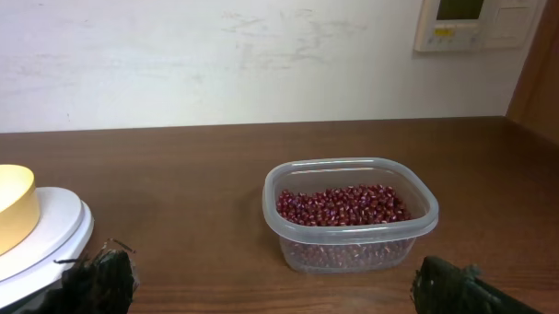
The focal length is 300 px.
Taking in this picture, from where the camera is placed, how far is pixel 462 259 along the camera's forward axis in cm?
31.3

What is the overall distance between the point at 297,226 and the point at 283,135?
1.108 ft

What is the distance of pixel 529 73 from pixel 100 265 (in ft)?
2.595

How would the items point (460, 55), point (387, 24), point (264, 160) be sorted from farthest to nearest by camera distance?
1. point (460, 55)
2. point (387, 24)
3. point (264, 160)

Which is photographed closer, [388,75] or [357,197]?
[357,197]

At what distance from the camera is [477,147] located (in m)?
0.534

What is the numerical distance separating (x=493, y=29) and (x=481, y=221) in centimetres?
41.2

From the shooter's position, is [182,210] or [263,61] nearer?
[182,210]

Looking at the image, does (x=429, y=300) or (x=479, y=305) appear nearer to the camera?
(x=479, y=305)

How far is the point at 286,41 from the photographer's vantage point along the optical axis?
0.552 meters

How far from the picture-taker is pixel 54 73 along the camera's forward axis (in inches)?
21.40

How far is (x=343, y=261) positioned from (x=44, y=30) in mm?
607

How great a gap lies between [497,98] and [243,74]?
54.5 cm

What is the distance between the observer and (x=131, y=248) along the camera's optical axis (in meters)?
0.327

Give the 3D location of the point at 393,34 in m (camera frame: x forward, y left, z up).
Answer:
(0.560, -0.214, 0.230)

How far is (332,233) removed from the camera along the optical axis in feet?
0.815

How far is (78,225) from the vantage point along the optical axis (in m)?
0.315

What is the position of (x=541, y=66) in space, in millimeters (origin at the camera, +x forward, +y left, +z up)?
(584, -513, 176)

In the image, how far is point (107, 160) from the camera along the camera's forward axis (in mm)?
495

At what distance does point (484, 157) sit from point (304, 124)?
32.5 centimetres

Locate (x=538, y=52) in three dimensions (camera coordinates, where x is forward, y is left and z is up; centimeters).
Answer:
(58.5, -50.6, 20.6)

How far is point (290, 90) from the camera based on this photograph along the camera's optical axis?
23.56 inches

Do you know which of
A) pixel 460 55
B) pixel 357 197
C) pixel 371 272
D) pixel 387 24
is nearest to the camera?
pixel 371 272
